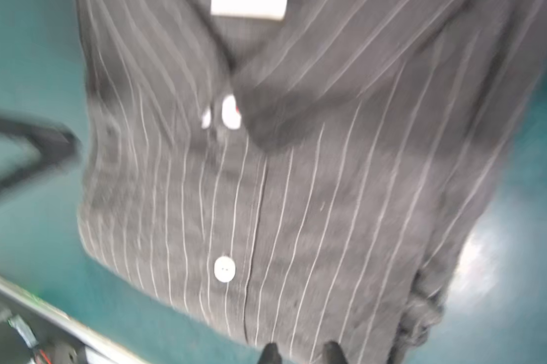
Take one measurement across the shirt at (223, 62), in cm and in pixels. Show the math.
True size ≈ 23.4 cm
Edge pixels: (75, 0), (499, 178)
Apparent size = √((499 − 75)² + (178 − 0)²) = 460 px
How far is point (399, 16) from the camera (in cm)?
12.3
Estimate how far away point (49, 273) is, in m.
0.362
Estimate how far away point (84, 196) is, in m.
0.230
